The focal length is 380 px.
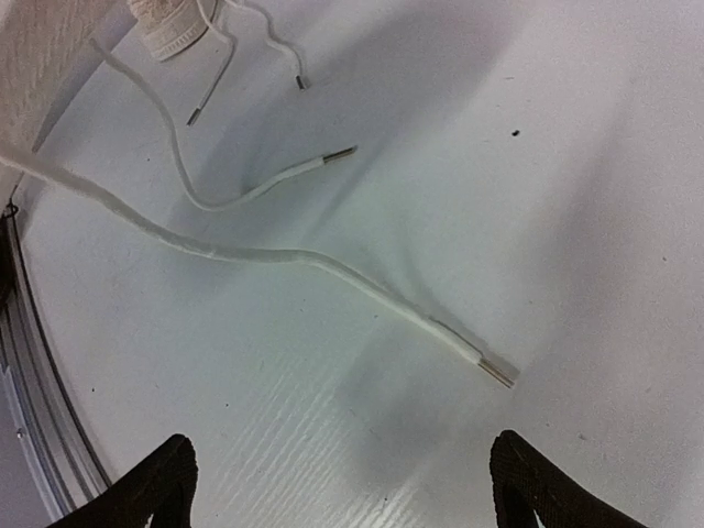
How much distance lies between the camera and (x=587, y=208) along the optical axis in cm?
15.8

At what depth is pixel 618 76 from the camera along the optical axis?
169mm

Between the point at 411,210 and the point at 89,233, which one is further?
the point at 89,233

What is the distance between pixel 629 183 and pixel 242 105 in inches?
10.63

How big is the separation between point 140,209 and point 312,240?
0.564 feet

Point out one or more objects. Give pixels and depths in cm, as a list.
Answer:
- white matte table [573, 165]: 16.7 cm

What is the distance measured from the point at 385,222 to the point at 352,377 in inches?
3.16

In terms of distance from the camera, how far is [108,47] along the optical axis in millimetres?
482

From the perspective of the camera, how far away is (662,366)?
123mm

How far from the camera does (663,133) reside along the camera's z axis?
0.150m

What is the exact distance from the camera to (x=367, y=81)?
0.768 feet

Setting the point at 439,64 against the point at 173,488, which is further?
the point at 439,64

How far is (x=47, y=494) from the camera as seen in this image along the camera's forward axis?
21.3 cm

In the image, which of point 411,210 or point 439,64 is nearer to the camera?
point 411,210

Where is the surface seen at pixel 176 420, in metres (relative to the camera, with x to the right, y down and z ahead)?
(-0.103, 0.095, 0.204)

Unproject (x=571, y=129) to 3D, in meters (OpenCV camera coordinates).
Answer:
(0.124, -0.074, 0.173)

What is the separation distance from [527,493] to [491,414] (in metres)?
0.079

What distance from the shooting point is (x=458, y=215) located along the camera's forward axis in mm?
182
